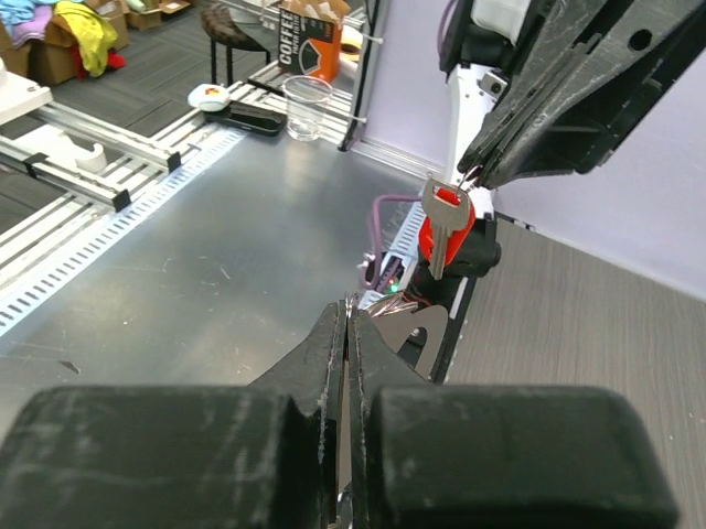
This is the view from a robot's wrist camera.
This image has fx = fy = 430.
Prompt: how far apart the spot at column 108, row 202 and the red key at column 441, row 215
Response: Approximately 583 millimeters.

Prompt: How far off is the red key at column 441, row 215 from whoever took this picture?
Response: Approximately 180 millimeters.

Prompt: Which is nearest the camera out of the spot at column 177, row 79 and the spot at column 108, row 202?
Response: The spot at column 108, row 202.

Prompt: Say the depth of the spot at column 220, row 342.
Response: Approximately 517 millimeters.

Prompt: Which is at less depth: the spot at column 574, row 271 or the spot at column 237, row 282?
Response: The spot at column 237, row 282.

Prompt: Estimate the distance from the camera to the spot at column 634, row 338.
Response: Approximately 635 millimeters.

